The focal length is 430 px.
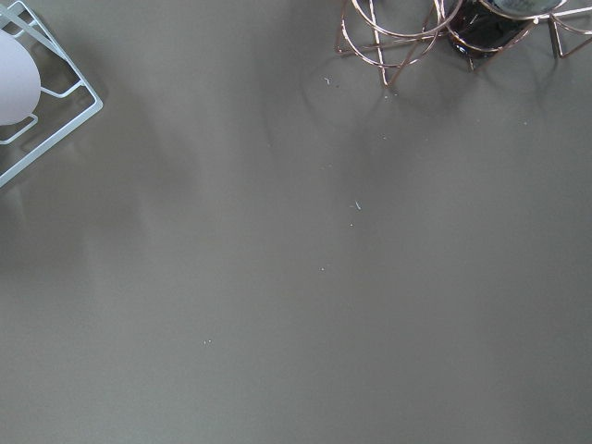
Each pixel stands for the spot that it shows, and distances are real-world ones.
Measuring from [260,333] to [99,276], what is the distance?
172 millimetres

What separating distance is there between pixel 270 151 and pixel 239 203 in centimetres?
6.2

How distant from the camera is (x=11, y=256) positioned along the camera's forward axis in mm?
434

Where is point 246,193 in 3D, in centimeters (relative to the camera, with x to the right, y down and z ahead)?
(-5.0, -3.1, 43.2)

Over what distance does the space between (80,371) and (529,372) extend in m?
0.447

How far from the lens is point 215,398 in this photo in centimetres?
42.8

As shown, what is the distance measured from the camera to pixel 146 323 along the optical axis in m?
0.430

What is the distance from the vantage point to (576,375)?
424 millimetres

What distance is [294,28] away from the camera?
435mm

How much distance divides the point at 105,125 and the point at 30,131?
3.04 inches

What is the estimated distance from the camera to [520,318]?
16.78 inches

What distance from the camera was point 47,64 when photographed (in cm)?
43.4

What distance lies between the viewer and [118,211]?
17.05 inches

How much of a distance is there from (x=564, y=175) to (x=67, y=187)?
0.499 meters

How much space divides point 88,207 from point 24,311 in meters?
0.123

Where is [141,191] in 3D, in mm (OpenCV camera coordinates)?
(-155, -34, 433)

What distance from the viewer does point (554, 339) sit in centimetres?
42.5

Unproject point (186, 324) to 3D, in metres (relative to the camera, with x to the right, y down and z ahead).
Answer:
(-0.110, 0.100, 0.430)
